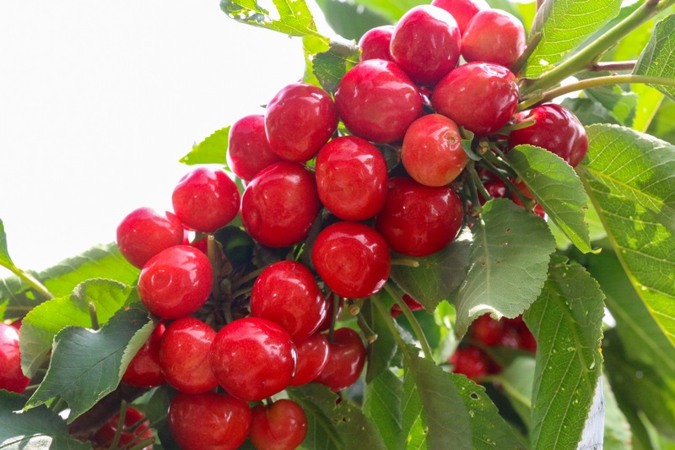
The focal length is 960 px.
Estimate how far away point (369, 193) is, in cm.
26.4
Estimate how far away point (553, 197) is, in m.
0.266
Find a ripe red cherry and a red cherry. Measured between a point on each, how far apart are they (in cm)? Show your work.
Ripe red cherry: at (418, 217), depth ≈ 26.8 cm
Red cherry: at (252, 358), depth ≈ 25.3 cm
Offset across the image ≈ 5.8 cm
Depth offset = 26.8 − 25.3 = 1.5 cm
Straight-line distance = √(offset across the image² + depth offset²) = √(5.8² + 1.5²) = 6.0 cm
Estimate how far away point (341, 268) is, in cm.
26.5
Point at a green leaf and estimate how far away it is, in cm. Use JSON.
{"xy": [504, 262], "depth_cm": 26.2}
